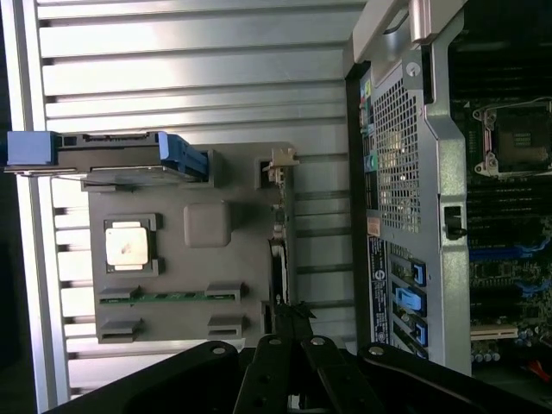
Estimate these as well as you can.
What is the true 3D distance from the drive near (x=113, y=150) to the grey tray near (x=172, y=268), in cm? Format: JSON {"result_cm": 18.2}
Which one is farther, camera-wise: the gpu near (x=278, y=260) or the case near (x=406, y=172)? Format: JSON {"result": "gpu"}
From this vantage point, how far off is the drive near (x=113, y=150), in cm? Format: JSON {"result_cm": 20.7}
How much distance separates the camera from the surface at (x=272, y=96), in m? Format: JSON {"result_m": 0.362}
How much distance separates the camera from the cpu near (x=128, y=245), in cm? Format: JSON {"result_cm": 34.3}
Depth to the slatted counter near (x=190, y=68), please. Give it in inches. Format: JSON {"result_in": 14.2}
